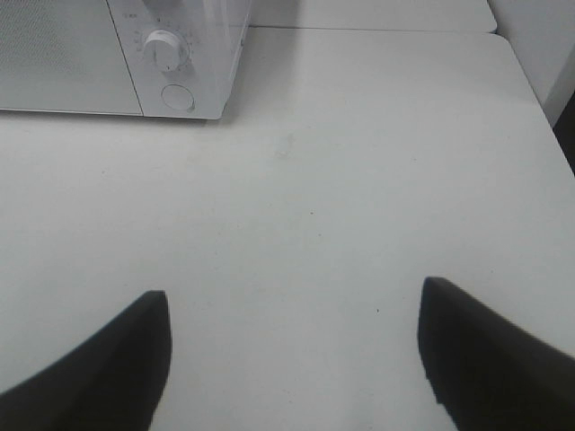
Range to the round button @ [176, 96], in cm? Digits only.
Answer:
49.5
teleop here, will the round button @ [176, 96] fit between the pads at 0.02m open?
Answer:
No
